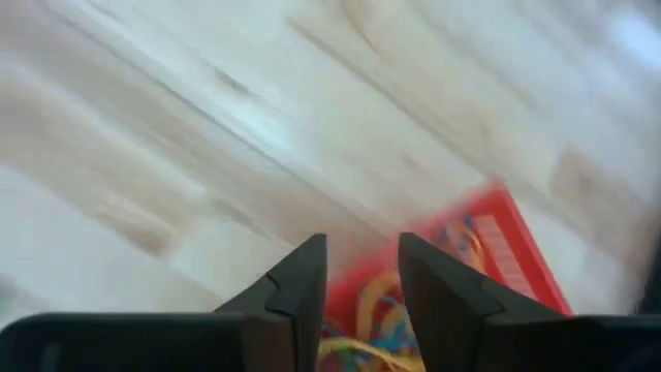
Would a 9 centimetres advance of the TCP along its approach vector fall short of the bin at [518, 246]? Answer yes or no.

No.

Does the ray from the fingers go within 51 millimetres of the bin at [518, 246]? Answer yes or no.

No.

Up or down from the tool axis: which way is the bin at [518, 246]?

Down.

